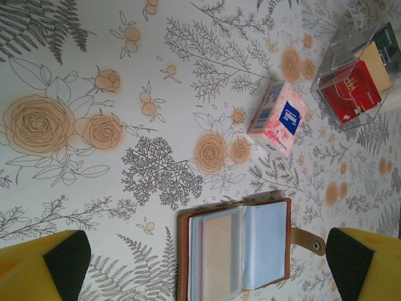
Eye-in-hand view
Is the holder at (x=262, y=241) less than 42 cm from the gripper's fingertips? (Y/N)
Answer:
Y
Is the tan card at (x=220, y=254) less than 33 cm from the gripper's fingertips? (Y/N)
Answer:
Y
